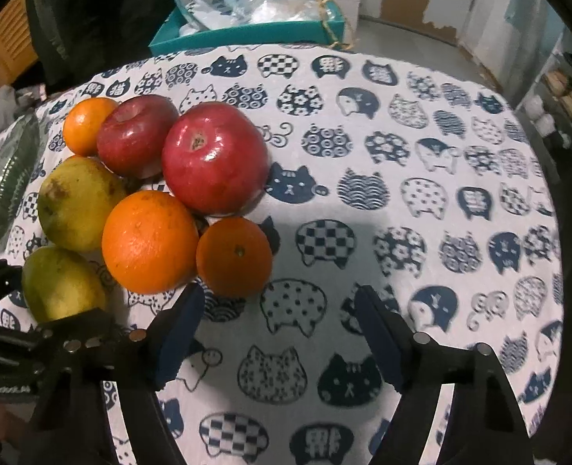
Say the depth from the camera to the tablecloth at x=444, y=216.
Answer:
~16.1 cm.
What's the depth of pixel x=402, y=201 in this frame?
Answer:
~16.9 cm.
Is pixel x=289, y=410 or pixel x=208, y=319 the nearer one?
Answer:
Pixel x=289, y=410.
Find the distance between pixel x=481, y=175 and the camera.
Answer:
~16.4 cm.
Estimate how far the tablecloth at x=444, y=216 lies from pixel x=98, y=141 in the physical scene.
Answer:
~27.6 cm.
